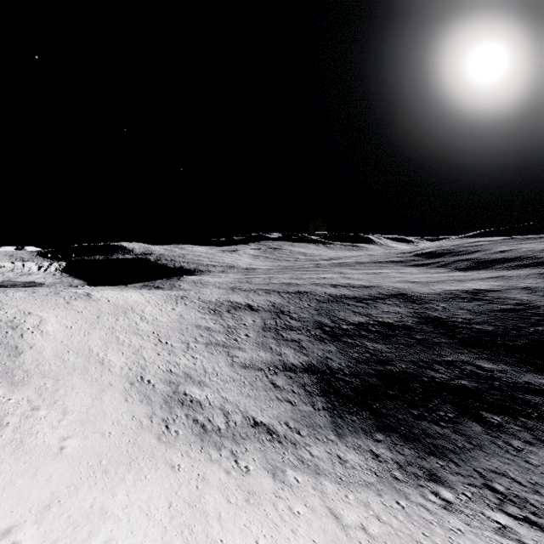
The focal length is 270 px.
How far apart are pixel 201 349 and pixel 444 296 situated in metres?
62.6

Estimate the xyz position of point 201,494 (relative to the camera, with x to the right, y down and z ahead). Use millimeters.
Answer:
(-5362, 16995, 20797)

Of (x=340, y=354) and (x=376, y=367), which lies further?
(x=340, y=354)

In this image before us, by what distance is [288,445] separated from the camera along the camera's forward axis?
28.6 metres

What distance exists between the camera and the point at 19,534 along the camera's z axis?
14.2 metres

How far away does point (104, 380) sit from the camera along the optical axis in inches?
1244

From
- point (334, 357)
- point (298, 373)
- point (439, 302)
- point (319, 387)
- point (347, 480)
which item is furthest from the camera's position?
point (439, 302)

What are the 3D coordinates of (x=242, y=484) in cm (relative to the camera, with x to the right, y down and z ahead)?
(-244, 1774, 2266)

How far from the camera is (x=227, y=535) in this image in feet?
56.9

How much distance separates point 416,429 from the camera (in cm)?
3052

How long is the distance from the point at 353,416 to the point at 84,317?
4301cm

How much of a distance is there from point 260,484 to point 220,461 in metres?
4.26

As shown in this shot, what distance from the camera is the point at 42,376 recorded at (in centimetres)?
2884

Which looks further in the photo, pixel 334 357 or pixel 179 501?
pixel 334 357

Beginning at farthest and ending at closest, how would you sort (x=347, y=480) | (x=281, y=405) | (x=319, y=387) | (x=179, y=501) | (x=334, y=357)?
(x=334, y=357) → (x=319, y=387) → (x=281, y=405) → (x=347, y=480) → (x=179, y=501)

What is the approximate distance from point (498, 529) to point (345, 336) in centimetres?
3465

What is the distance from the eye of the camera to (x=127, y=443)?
24.2 metres

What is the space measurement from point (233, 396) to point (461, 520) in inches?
950

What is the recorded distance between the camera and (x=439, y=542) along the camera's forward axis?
18.6 m

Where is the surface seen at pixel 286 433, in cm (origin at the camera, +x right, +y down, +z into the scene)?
(167, 1806, 3050)

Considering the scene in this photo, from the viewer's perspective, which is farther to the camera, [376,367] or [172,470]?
[376,367]

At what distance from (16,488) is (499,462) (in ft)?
125

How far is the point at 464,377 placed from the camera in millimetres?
37875
